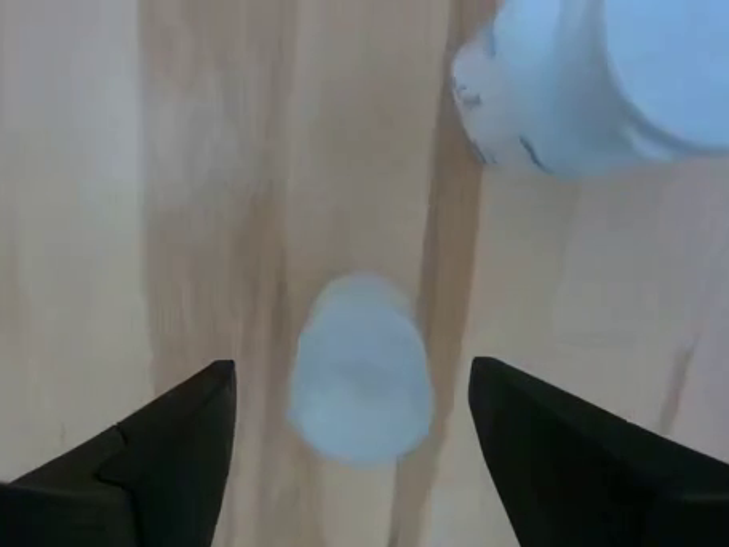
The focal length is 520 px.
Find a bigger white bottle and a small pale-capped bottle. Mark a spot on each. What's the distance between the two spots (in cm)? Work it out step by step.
Bigger white bottle: pixel (621, 80), depth ≈ 7.0 cm
Small pale-capped bottle: pixel (358, 389), depth ≈ 10.9 cm
Offset across the image ≈ 5.9 cm
Depth offset = 10.9 − 7.0 = 3.9 cm
Straight-line distance = √(offset across the image² + depth offset²) = √(5.9² + 3.9²) = 7.1 cm
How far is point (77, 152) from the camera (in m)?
0.163
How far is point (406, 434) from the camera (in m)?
0.107
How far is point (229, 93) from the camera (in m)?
0.154
